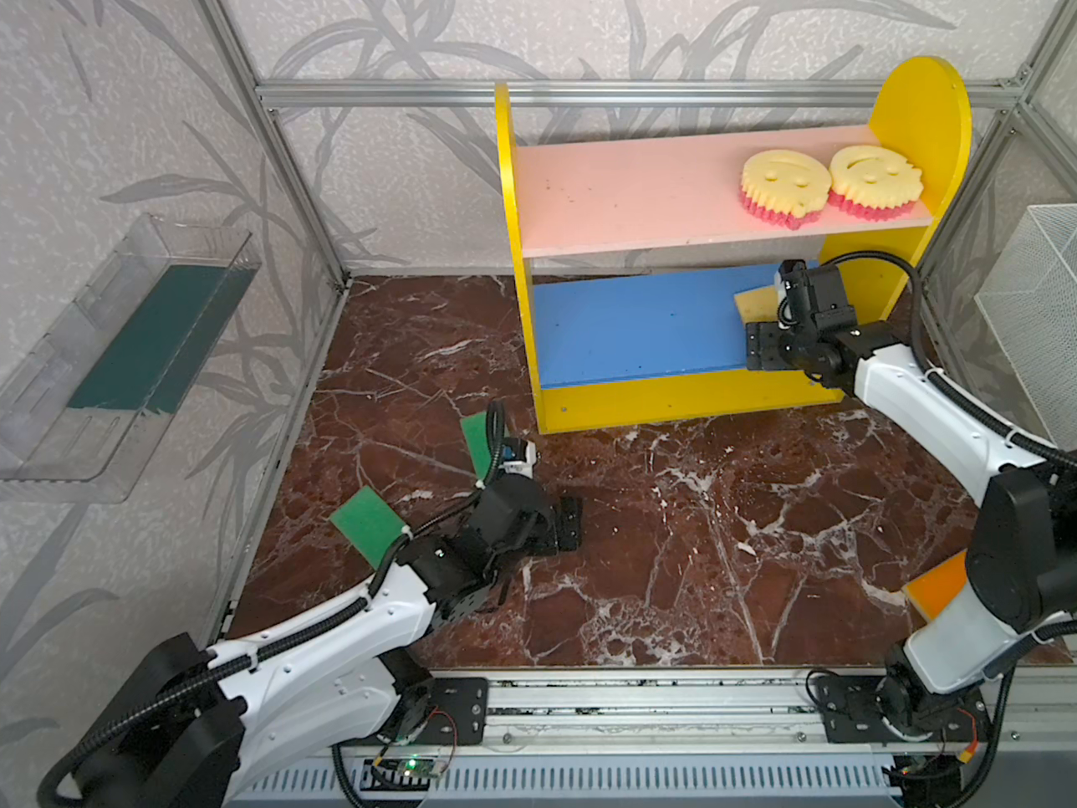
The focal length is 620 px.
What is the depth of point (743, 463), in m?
0.972
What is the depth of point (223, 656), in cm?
44.9
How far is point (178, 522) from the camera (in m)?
0.823
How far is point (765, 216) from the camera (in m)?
0.718
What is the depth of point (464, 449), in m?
0.983
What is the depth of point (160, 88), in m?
0.790
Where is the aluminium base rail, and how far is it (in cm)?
(751, 733), 74.0 cm
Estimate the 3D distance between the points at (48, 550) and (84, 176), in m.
0.398
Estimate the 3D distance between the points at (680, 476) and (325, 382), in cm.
63.1
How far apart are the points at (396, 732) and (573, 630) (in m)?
0.241
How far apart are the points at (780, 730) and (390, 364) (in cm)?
81.1
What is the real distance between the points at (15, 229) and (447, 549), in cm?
52.5
